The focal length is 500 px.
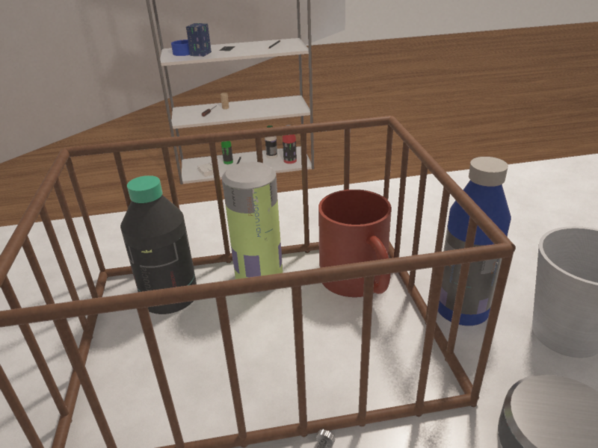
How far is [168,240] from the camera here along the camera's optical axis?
472 millimetres

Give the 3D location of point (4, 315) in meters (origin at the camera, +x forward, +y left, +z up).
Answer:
(0.283, 0.167, -0.052)

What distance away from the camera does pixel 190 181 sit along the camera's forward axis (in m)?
2.41

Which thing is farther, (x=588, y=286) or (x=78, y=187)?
(x=78, y=187)

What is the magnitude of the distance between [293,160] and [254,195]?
207.2 cm

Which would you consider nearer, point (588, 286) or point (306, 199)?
point (588, 286)

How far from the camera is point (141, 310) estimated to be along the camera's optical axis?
296mm

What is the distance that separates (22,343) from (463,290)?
0.42 meters

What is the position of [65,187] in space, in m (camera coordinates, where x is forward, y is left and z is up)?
(2.421, 1.139, 0.177)

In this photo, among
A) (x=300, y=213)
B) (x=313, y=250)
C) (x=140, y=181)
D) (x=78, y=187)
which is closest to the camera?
(x=140, y=181)

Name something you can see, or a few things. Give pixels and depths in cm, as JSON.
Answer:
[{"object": "bottle", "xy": [156, 242], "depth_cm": 46.7}, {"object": "can", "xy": [253, 219], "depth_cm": 48.2}, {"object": "mug", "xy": [353, 237], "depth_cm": 48.4}]

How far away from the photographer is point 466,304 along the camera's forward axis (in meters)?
0.47

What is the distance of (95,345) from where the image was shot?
480 mm

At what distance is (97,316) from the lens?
20.23 inches

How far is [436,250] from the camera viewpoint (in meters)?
0.44

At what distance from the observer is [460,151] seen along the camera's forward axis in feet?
8.55

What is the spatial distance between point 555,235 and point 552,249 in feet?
0.05

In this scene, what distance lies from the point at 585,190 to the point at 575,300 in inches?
13.93
